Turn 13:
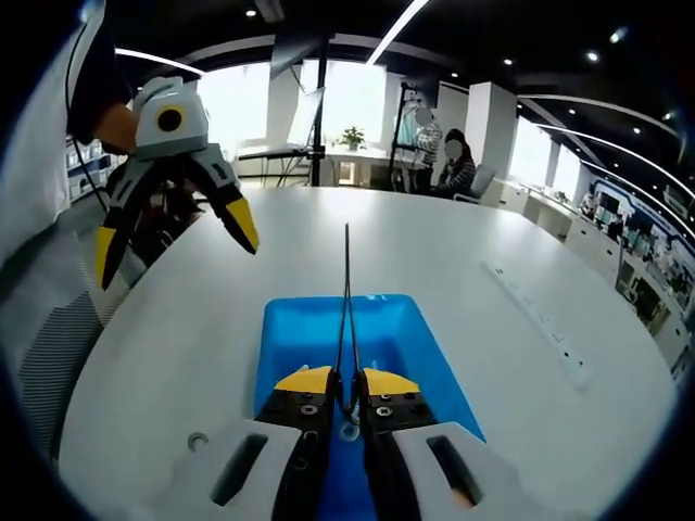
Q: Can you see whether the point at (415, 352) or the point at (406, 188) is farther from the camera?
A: point at (406, 188)
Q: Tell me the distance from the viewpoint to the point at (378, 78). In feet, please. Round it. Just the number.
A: 10
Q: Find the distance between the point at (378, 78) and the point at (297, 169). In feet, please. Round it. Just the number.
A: 7
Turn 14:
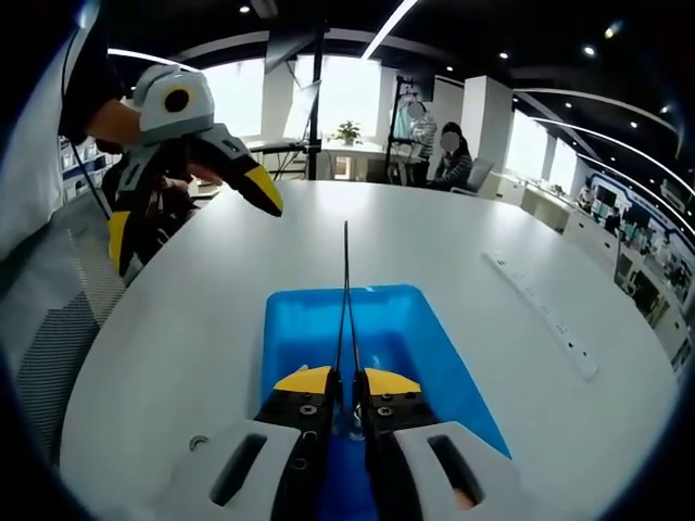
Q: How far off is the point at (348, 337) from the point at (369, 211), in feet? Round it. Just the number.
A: 1
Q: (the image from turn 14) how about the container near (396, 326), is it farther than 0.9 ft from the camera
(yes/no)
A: No.
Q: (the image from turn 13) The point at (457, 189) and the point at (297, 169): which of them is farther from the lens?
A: point at (297, 169)
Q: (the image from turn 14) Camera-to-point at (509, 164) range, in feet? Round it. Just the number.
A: 11
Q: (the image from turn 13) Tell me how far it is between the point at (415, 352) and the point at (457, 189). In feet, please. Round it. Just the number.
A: 7
